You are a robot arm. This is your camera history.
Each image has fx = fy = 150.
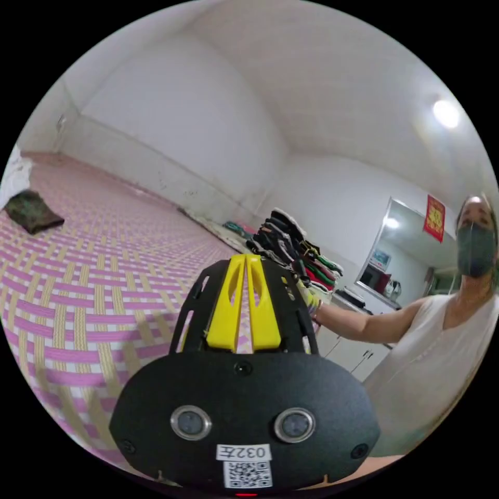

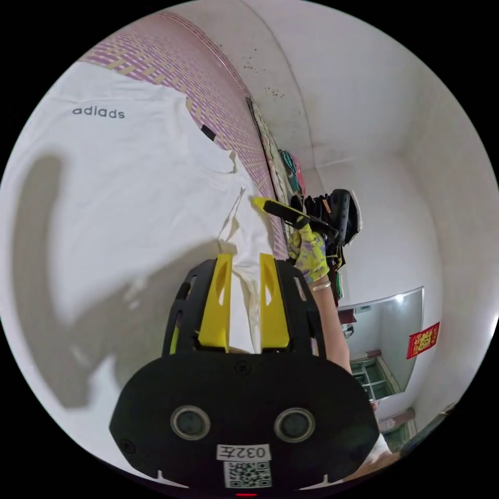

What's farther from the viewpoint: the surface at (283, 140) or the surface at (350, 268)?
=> the surface at (350, 268)
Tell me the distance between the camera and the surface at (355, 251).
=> 1.90 m
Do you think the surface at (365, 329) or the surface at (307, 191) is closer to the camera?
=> the surface at (307, 191)
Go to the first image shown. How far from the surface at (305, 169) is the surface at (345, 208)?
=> 1.24 m
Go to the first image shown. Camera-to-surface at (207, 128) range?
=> 1.68 m
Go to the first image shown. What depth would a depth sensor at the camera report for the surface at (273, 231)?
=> 1.36 m
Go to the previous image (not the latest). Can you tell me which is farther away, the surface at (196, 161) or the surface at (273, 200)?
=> the surface at (273, 200)
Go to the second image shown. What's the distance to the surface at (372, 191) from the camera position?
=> 1.78 m
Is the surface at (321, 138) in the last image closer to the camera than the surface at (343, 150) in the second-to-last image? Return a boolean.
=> true
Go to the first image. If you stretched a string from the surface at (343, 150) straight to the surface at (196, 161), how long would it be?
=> 2.70 m
